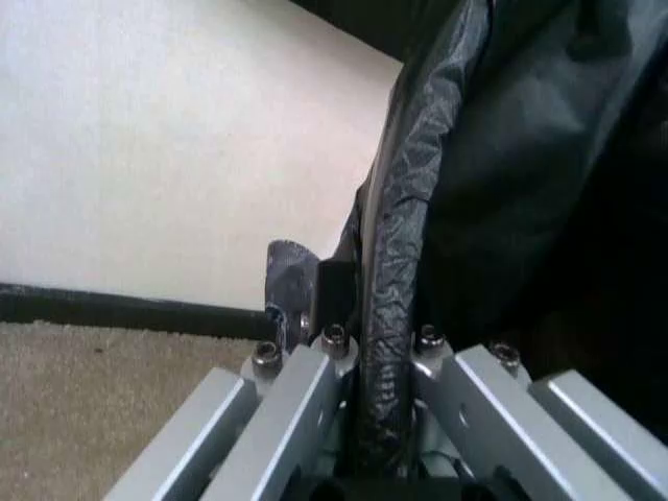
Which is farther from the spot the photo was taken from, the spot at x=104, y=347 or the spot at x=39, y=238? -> spot at x=104, y=347
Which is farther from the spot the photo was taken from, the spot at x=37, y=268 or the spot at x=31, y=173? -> spot at x=37, y=268
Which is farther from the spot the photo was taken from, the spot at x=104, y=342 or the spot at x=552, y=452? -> spot at x=104, y=342
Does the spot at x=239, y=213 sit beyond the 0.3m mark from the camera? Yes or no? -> yes
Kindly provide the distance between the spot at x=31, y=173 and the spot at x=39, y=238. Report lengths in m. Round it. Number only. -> 0.07
